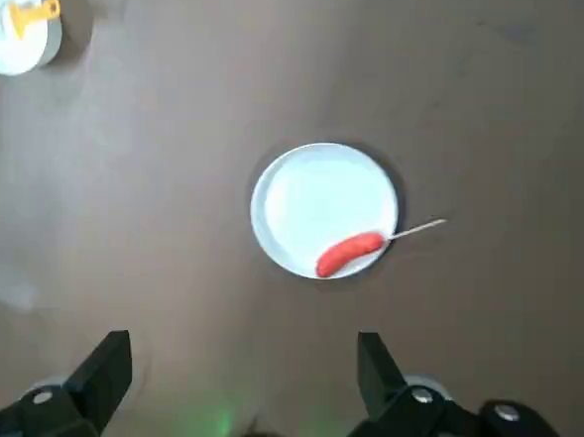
Given the gripper's current pointing direction, how far ahead of the fingertips is the plate located at 292,200 in inches? No need to be exact.
=> The plate located at 292,200 is 14 inches ahead.
left or right to line up w/ the plate located at 292,200?
=> Right, no doubt.
Tell me the sideways offset of the sausage located at 350,254 relative to the end effector. Report lengths in inches. No need to be exact.
=> Maybe 4 inches to the right.
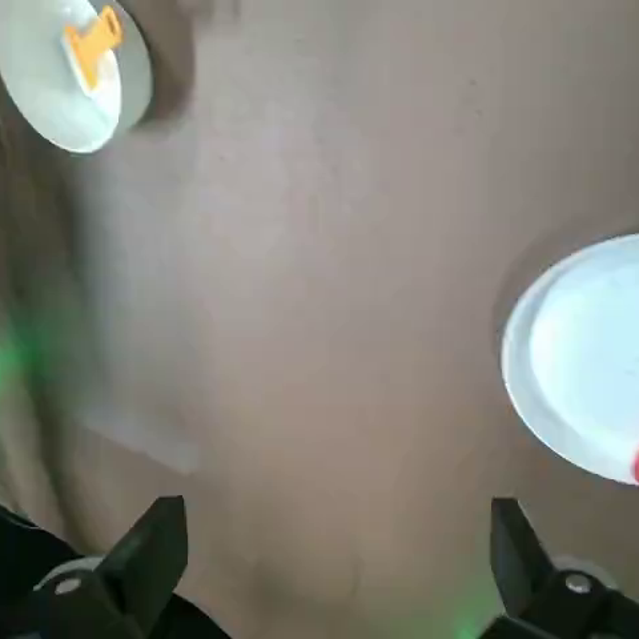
Given the gripper's current pointing direction, how far ahead of the fingertips is the bowl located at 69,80 in inches? No need to be exact.
=> The bowl is 11 inches ahead.
left or right to line up w/ the bowl?
=> Left, no doubt.
